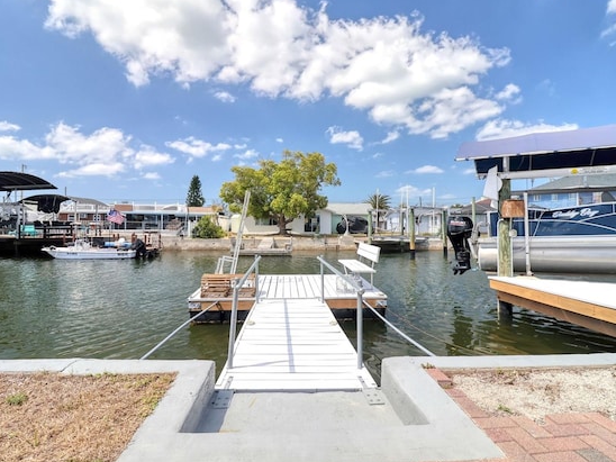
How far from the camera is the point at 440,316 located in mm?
9279

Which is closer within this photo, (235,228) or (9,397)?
(9,397)

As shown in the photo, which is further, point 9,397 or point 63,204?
point 63,204

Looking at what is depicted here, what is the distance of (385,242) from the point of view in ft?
101

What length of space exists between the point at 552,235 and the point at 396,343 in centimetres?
489

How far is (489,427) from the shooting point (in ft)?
7.24

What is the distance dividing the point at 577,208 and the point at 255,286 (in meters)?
8.30

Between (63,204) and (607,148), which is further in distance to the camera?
(63,204)

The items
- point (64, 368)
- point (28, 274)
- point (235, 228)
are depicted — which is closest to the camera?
point (64, 368)

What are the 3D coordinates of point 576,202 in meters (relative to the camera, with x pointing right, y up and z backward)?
(8.81, 0.93, -11.60)

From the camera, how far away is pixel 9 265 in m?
20.3

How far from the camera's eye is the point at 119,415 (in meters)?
2.27

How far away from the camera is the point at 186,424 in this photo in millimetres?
2272

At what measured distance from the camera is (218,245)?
30.5 metres

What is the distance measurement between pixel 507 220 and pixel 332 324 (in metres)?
5.15

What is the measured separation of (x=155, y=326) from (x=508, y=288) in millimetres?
8233

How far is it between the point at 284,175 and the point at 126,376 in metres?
32.8

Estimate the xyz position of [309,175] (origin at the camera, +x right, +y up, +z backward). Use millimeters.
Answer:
(148, 5853, -36808)

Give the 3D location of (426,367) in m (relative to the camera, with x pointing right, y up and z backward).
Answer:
(1.04, -1.19, -3.08)

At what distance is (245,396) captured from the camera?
3207mm

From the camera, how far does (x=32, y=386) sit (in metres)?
2.69

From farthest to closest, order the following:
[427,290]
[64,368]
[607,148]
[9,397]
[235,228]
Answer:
[235,228]
[427,290]
[607,148]
[64,368]
[9,397]

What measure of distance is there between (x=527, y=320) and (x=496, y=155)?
4045 mm
